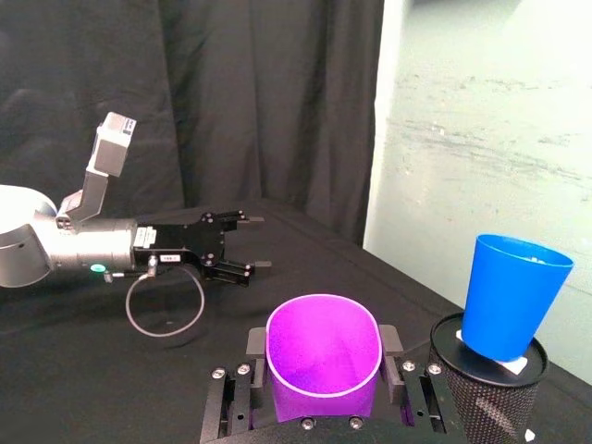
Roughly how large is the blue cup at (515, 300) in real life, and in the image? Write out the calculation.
Actual size ≈ 9.3 cm
Opposite edges: (503, 361), (527, 241)
Size in the image = √((527 − 503)² + (361 − 241)²) = 122 px
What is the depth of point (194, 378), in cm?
37.7
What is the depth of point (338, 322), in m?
0.168
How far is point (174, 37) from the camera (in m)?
0.713
